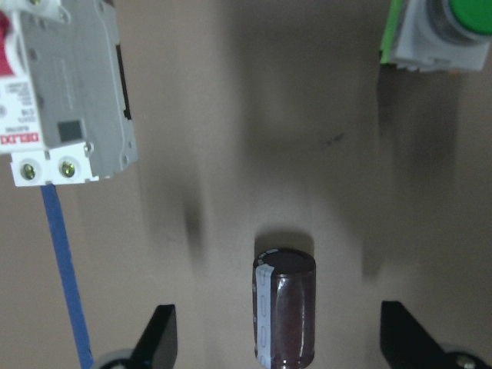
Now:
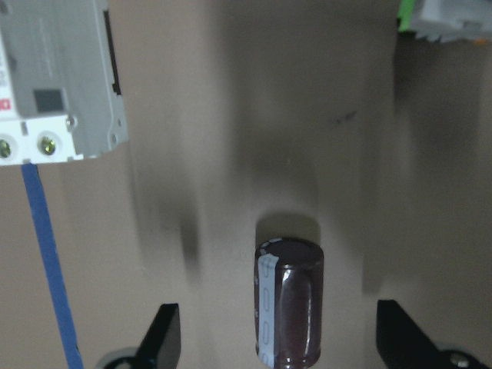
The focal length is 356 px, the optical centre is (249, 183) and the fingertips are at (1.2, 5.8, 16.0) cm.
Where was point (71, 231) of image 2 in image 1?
[86, 242]
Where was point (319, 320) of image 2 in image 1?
[312, 324]
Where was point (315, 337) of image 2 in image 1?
[309, 340]
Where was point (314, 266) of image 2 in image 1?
[306, 275]
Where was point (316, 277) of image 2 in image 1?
[309, 286]
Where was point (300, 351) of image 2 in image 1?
[294, 354]
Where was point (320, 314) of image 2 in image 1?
[313, 317]
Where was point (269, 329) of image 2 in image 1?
[266, 333]
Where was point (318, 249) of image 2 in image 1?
[311, 259]
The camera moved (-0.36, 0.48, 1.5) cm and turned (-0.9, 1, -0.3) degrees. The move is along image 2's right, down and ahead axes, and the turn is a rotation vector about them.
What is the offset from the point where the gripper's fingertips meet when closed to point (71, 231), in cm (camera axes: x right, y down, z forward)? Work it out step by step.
Same point in image 1: (86, 242)
Lens distortion: small
Without the rotation = (86, 242) rotated by (0.9, -1, 0.3) degrees = (79, 236)
Parallax in x = 79 − 71 = 8 px, too small to triangulate
Estimated depth ≈ 18.1 cm
Right of the camera = (x − centre x) × depth ÷ focal length = (71 − 249) × 18.1 ÷ 356 = -9.1 cm
Down from the camera = (y − centre y) × depth ÷ focal length = (231 − 183) × 18.1 ÷ 356 = 2.4 cm
Offset = (right, down, depth) − fingertips = (-9.1, 2.4, 18.1) − (1.2, 5.8, 16.0) = (-10.3, -3.4, 2.1) cm
Would closing now pinch that exact spot? no
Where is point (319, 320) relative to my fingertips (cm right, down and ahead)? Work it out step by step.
Same point in image 1: (312, 324)
Lens distortion: small
Without the rotation = (312, 324) rotated by (0.9, -1, 0.3) degrees = (305, 317)
Parallax in x = 305 − 319 = -14 px
Pixels from centre = 305 − 249 = 56 px
Depth = (focal length × move right − pixels from centre × move ahead) ÷ parallax = (356 × (-0.36) − 56 × 1.5) ÷ (-14) = (-128.16 − 84) ÷ (-14) = -212.16 ÷ (-14) = 15.2 cm
Right of the camera = (x − centre x) × depth ÷ focal length = (319 − 249) × 15.2 ÷ 356 = 3.0 cm
Down from the camera = (y − centre y) × depth ÷ focal length = (320 − 183) × 15.2 ÷ 356 = 5.8 cm
Offset = (right, down, depth) − fingertips = (3.0, 5.8, 15.2) − (1.2, 5.8, 16.0) = (1.8, 0.0, -0.8) cm
Would closing now pinch that exact spot? yes
